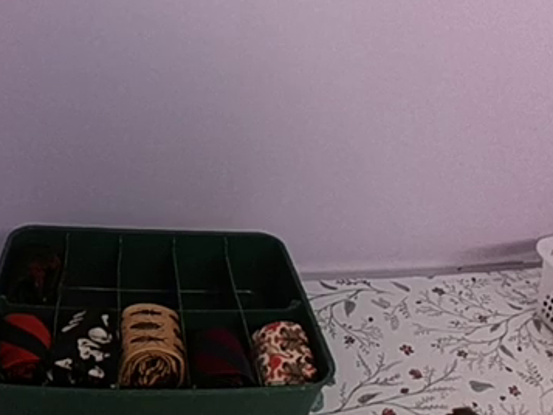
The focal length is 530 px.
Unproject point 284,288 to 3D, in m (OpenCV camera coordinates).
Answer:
(0.009, 0.087, 0.564)

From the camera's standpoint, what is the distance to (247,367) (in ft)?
1.417

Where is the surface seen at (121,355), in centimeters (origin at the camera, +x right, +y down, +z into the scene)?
(-12.8, 12.6, 42.1)

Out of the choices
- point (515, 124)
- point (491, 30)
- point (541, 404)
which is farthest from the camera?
point (515, 124)

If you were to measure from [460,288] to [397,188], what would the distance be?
0.587ft

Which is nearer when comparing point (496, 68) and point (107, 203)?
point (107, 203)

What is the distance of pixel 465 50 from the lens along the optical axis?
61.7 centimetres

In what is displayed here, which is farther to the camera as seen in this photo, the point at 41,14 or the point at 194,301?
the point at 194,301

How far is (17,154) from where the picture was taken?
54.0 cm

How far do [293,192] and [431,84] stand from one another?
221 mm

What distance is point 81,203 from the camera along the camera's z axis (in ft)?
1.943

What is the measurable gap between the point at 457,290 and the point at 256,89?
40.5cm

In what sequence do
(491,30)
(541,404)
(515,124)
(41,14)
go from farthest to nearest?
(515,124), (491,30), (541,404), (41,14)

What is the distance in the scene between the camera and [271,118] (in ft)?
1.974

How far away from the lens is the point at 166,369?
0.432 meters

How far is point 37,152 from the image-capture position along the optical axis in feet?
1.795

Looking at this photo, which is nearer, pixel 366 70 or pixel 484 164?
pixel 366 70

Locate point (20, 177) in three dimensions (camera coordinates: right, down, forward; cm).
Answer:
(-29.2, -3.3, 55.5)

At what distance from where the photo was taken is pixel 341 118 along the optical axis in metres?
0.623

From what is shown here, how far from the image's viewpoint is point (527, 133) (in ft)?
2.324

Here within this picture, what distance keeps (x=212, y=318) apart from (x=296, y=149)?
0.771 feet

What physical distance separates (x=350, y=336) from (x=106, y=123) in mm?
370

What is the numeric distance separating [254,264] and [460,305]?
300 mm
